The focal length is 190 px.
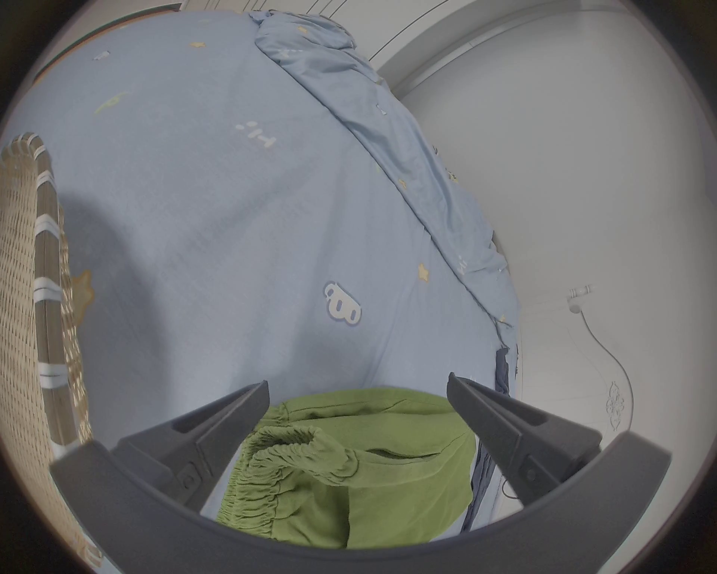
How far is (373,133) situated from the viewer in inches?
12.16

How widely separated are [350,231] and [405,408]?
0.777 ft

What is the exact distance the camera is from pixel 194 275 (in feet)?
0.385

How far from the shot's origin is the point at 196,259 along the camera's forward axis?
12.0 cm

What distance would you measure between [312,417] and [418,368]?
0.180 meters

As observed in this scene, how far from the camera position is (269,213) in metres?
0.170

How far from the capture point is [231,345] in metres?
0.125

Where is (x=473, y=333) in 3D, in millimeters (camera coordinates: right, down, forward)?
(299, 120, 451)

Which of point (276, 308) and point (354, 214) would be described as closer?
point (276, 308)

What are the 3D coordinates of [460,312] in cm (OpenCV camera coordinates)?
(23.6, 5.9, 41.5)

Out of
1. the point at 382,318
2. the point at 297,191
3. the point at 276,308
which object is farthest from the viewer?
the point at 382,318

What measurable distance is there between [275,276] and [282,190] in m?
0.097

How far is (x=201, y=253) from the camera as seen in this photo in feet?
0.406

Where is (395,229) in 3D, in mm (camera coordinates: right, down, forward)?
(62, -96, 310)

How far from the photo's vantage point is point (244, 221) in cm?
15.2

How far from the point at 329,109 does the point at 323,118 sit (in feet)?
0.143

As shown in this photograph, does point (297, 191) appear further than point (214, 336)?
Yes

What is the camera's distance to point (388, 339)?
9.35 inches

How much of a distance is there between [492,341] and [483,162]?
45.54 inches

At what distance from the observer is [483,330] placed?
1.696ft

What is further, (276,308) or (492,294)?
(492,294)

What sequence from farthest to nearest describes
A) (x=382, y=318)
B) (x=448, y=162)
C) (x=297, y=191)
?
1. (x=448, y=162)
2. (x=382, y=318)
3. (x=297, y=191)

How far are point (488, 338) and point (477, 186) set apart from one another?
1135 mm
